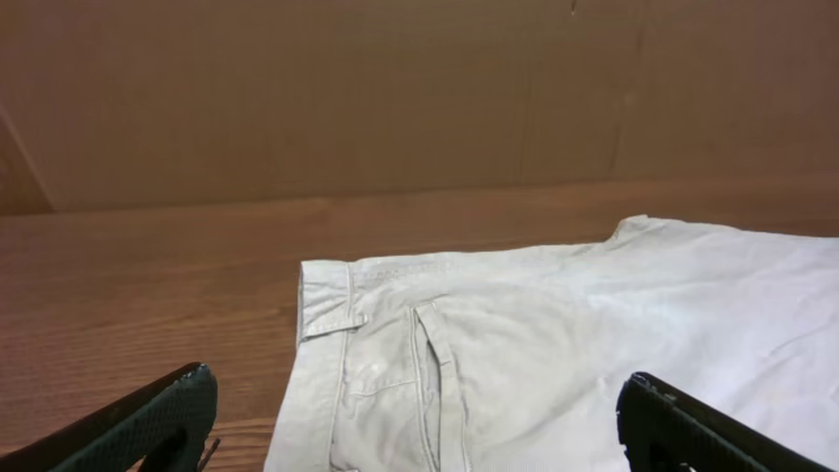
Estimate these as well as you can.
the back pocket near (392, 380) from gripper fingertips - 21 cm
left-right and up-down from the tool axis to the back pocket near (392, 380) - 2 cm left / 14 cm down
